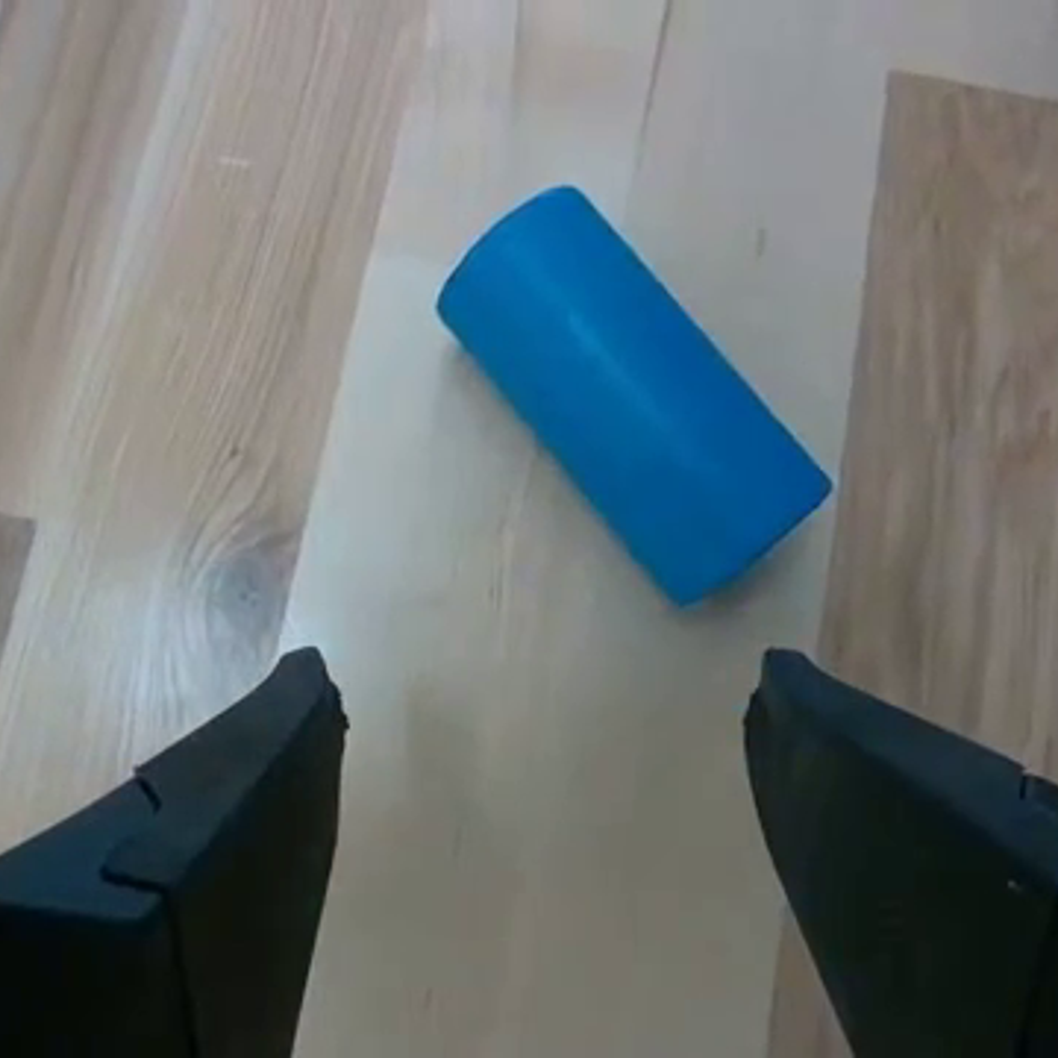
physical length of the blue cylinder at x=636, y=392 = 6 centimeters
